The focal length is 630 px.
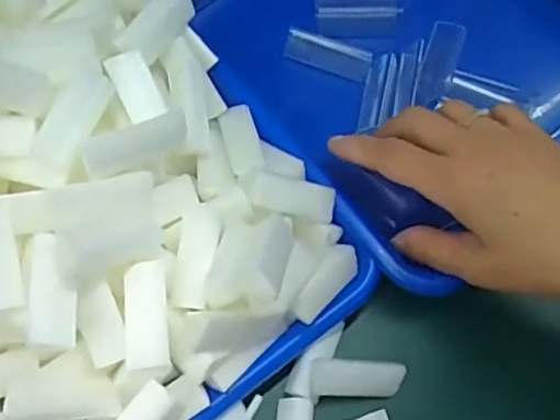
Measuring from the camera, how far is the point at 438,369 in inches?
13.96

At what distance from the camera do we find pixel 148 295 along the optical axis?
27.5 cm

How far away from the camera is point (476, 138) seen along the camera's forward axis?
0.995 ft

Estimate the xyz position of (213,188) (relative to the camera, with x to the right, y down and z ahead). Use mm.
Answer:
(-33, -11, 318)

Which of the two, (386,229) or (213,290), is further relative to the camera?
(386,229)

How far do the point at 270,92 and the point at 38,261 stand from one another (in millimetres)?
179

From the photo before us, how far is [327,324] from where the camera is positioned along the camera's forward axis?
315 mm

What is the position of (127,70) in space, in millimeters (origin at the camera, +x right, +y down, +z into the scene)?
(-70, -64, 288)

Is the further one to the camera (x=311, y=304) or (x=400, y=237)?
(x=400, y=237)

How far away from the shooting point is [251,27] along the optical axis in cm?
40.5

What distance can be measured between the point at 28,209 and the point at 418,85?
0.763 feet

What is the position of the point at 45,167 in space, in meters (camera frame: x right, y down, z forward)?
(-0.101, -0.018, 0.272)

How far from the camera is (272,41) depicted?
1.311 feet

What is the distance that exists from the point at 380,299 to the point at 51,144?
7.87 inches

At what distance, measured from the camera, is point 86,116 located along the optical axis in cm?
27.6

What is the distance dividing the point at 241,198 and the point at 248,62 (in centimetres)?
11.9

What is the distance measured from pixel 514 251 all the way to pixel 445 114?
0.285 feet

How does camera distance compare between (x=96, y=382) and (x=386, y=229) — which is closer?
(x=96, y=382)

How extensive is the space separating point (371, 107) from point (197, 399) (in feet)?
0.646

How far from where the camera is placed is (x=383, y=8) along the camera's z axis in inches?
16.09

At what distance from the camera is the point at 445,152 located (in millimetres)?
297

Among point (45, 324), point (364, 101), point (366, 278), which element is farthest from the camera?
point (364, 101)

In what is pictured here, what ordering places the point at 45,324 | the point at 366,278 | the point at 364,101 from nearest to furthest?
the point at 45,324 < the point at 366,278 < the point at 364,101
